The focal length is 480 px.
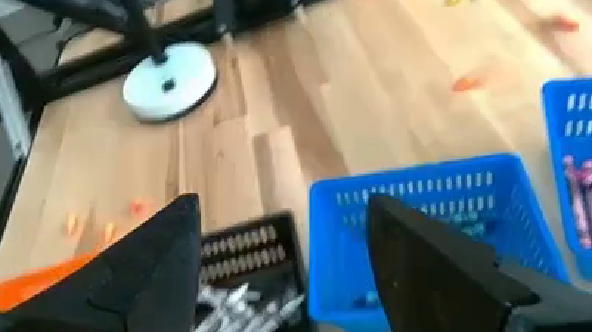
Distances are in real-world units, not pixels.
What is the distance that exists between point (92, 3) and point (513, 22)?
51.5 cm

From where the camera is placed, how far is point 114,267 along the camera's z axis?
67 millimetres

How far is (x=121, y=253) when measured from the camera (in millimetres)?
72

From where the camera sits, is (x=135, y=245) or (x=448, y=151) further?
(x=448, y=151)

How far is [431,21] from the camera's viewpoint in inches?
22.49

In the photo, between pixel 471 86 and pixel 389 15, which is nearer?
pixel 471 86

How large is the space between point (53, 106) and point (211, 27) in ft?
0.886

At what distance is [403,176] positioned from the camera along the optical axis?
37.5 cm

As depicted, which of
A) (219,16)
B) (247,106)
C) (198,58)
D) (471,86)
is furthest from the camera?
(219,16)

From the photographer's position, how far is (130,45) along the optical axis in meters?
0.702

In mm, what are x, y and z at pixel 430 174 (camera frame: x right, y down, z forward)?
(99, 6, 373)

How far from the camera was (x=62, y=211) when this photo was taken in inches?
20.87

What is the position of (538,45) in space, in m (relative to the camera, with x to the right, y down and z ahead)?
(0.242, -0.123, 0.499)

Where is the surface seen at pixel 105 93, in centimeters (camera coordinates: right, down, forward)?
(-27.9, -10.5, 67.0)

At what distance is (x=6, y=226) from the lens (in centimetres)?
54.2

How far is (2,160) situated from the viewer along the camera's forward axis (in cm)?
63.4

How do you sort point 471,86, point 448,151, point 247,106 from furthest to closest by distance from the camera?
point 247,106 > point 471,86 > point 448,151

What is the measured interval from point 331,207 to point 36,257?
33.0 centimetres

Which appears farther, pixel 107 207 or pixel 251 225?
pixel 107 207

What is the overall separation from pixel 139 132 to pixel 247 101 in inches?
5.69

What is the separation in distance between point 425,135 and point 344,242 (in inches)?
5.38

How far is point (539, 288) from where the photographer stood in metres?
0.069

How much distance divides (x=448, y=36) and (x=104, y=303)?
0.549m
